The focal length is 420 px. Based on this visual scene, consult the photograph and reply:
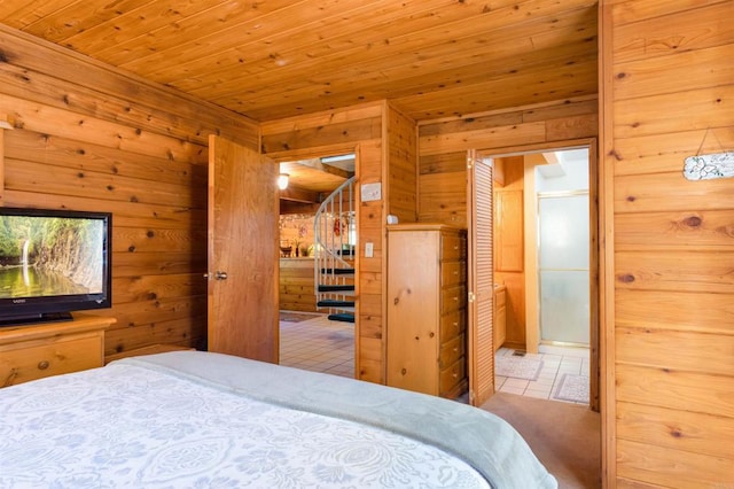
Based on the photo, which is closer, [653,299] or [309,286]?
[653,299]

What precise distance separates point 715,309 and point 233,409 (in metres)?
1.89

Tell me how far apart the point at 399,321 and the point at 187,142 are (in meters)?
2.07

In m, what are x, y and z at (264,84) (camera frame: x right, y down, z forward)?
(-0.72, -1.13, 2.96)

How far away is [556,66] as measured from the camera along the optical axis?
2648 mm

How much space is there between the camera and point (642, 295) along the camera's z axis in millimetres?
1851

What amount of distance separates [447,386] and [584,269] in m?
2.85

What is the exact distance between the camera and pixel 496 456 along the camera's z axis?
92cm

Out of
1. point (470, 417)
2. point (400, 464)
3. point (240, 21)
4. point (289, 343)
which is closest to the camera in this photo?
point (400, 464)

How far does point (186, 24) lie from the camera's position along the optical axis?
2.19 m

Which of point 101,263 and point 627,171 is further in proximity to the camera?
point 101,263

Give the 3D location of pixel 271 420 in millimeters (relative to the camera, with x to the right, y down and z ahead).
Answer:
(-236, 434, 1036)

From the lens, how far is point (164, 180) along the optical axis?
2.97 m

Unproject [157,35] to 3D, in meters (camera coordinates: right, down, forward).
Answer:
(-1.14, -1.14, 2.29)

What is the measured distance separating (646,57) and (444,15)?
940 millimetres

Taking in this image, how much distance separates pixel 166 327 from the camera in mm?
2971

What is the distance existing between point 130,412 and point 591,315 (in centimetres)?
310

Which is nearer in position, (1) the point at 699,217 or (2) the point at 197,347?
(1) the point at 699,217

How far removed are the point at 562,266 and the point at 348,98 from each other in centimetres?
347

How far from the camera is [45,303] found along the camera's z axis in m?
2.10

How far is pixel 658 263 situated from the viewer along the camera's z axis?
182 centimetres

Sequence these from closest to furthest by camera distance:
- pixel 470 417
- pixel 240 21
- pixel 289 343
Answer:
pixel 470 417 < pixel 240 21 < pixel 289 343

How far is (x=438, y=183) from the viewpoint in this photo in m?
3.67
